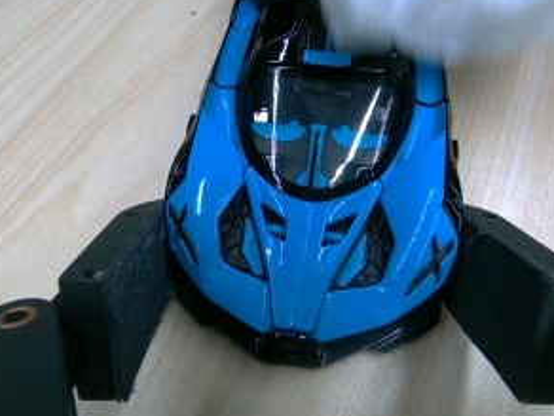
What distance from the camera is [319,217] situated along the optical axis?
82 mm

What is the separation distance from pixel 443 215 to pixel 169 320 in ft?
0.226

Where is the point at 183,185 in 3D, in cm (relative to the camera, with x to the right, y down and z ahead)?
(-2.0, -0.5, 8.7)

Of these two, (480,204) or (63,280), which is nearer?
(63,280)

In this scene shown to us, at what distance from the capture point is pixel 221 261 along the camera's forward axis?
82 mm

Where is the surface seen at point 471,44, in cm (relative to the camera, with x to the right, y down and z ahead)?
(4.4, -3.7, 9.2)

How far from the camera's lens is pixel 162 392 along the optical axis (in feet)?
0.319

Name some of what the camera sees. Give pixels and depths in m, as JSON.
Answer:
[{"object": "blue toy car", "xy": [312, 202], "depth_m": 0.083}]

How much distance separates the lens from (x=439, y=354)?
100mm

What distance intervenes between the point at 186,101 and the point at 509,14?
9.6cm

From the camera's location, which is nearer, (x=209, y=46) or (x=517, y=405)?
(x=517, y=405)

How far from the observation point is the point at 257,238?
0.083m

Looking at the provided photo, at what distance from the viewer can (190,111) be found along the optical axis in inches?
5.40

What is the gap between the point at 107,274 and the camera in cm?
6.3

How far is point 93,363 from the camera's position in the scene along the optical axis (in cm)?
6.5

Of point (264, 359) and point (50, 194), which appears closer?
point (264, 359)

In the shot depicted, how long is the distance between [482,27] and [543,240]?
58 mm
